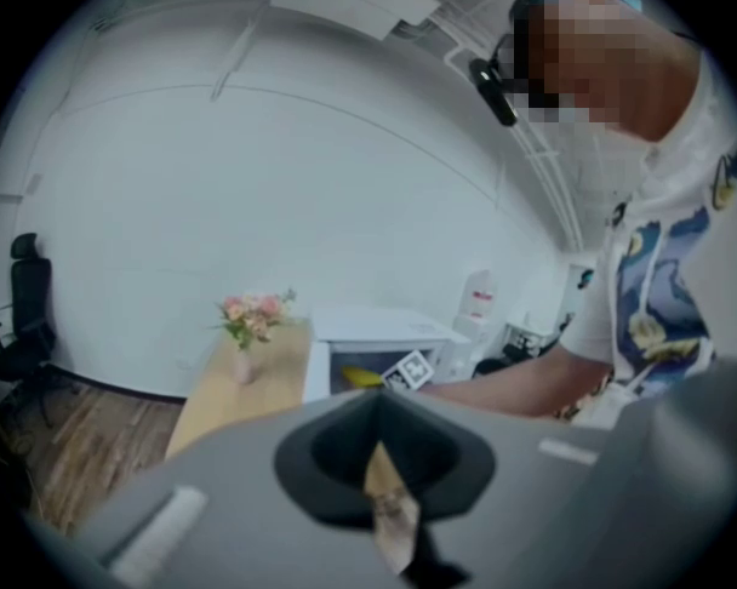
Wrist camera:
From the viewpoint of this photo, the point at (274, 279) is 992 millimetres away.
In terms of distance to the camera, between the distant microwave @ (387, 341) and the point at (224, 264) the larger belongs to the point at (224, 264).
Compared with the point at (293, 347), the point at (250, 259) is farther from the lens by 163 millimetres.
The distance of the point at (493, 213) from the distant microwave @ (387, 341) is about 2171 millimetres.
